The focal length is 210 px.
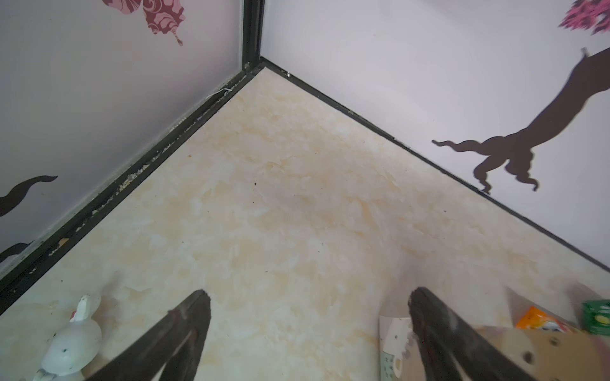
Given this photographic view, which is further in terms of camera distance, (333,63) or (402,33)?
(333,63)

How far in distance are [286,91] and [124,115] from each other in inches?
10.93

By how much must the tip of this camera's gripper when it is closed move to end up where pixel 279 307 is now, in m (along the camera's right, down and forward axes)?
(-0.034, 0.096, 0.172)

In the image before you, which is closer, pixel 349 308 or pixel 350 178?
pixel 349 308

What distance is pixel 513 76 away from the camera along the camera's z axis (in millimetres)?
361

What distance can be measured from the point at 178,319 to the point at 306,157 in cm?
32.6

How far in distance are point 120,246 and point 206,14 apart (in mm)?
347

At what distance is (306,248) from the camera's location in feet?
1.021

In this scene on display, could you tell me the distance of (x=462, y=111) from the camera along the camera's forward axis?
42.5 cm

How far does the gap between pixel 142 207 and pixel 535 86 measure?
2.084 ft

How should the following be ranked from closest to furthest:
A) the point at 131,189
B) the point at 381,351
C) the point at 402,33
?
the point at 381,351 < the point at 131,189 < the point at 402,33

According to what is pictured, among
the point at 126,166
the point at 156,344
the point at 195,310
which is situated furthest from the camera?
the point at 126,166

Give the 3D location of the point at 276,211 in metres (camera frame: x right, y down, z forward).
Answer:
(-0.046, 0.040, 0.323)

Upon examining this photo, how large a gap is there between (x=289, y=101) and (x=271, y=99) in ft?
0.121

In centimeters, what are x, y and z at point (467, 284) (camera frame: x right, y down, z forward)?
(27.3, 16.0, 36.1)

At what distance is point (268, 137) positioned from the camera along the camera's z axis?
1.255 feet

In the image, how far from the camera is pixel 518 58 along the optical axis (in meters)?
0.343

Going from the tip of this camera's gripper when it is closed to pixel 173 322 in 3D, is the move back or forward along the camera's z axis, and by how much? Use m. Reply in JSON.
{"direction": "back", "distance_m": 0.021}

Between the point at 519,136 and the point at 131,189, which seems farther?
the point at 519,136

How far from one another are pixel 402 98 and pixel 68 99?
0.516 meters

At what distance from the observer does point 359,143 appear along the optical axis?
442 mm

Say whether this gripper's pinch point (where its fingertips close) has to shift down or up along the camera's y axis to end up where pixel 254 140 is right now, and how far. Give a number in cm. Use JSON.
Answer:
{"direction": "up", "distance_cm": 12.2}

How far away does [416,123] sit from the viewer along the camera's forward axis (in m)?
0.473

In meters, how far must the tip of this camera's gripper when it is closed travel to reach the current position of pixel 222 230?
0.227

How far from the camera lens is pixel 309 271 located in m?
0.297

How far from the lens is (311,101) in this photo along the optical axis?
459 millimetres

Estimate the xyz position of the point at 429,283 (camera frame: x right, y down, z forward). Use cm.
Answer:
(19.7, 15.0, 34.2)
